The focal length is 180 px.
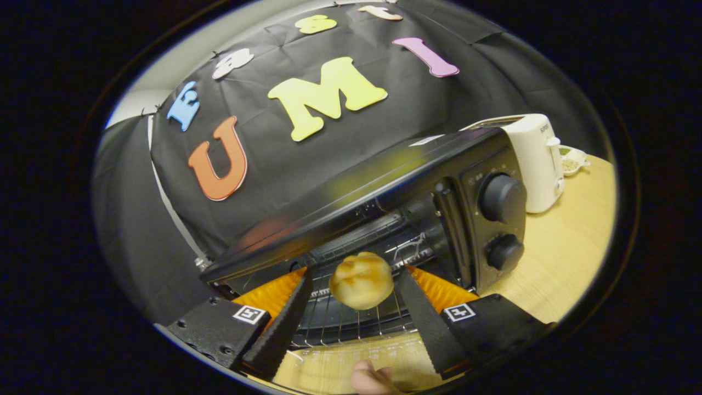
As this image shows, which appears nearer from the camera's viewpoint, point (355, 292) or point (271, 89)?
point (355, 292)

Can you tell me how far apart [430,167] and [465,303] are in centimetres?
8.8

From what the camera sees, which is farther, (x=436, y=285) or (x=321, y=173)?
(x=321, y=173)

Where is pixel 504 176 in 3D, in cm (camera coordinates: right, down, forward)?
(8.5, -1.5, 7.3)

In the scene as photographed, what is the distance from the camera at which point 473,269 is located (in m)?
0.11

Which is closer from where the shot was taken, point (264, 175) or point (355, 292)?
point (355, 292)

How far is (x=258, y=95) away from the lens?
0.47 m

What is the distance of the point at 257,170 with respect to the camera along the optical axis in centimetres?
50.1

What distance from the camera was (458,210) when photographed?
9.1 cm

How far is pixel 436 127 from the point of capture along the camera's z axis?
48.8cm

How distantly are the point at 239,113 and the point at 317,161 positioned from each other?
409 millimetres

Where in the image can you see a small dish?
[573,163]

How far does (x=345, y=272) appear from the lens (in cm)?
14.1

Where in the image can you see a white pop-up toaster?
(534, 159)

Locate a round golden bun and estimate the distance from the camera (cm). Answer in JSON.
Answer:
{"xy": [361, 280], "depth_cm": 13.2}

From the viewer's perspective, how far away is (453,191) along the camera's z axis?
87 mm

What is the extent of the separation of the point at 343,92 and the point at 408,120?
0.773 ft

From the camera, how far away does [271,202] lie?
1.691ft

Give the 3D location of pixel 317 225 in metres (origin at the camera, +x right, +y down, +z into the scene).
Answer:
(-0.020, 0.015, 0.089)

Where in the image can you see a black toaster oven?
(383,181)

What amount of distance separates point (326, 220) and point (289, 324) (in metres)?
0.08
